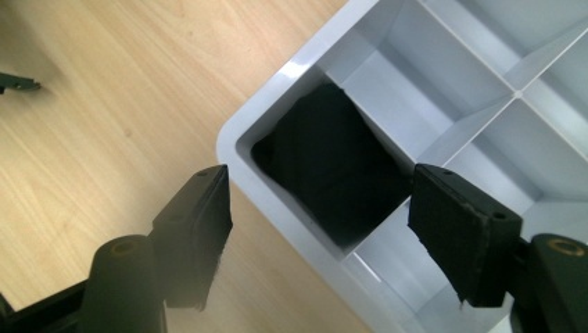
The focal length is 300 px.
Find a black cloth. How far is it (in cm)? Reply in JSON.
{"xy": [321, 154], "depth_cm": 15.4}
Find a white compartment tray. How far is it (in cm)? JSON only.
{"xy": [459, 72], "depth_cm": 16.7}
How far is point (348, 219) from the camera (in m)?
0.150
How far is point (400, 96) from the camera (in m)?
0.202
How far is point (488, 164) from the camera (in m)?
0.198
